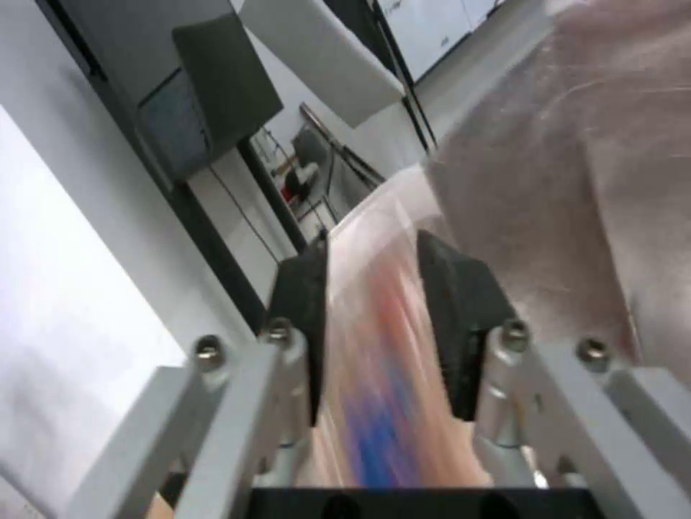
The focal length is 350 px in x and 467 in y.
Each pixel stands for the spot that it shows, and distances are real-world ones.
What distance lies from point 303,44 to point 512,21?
1.902 m

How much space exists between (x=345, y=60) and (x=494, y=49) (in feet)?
5.591

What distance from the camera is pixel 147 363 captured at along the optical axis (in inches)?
29.65

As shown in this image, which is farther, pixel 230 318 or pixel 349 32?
pixel 349 32

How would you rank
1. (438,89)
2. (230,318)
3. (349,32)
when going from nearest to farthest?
(230,318) → (349,32) → (438,89)

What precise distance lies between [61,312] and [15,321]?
10.3 cm

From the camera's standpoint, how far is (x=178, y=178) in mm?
715

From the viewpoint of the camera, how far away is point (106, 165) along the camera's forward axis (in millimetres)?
744

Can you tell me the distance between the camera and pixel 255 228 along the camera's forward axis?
123.2cm

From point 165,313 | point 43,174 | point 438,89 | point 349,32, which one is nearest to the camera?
point 43,174

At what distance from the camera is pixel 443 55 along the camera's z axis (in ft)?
8.251

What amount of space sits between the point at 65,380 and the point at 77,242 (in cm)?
27.1

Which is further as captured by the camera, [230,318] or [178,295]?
[230,318]

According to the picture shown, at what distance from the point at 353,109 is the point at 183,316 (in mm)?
1276

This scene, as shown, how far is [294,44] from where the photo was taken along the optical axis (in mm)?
1498

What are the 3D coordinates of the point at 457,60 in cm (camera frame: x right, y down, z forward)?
(83.7, -113.3, 264.2)

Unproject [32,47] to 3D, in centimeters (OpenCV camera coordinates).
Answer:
(-62.8, -31.7, 69.1)

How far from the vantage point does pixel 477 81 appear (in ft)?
8.854

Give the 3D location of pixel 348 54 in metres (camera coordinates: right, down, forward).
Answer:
(0.006, -0.633, 1.431)

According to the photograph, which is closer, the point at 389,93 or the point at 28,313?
the point at 28,313

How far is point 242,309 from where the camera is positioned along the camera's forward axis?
2.770ft

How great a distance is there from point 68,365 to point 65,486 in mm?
284

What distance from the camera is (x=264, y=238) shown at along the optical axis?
1.260m
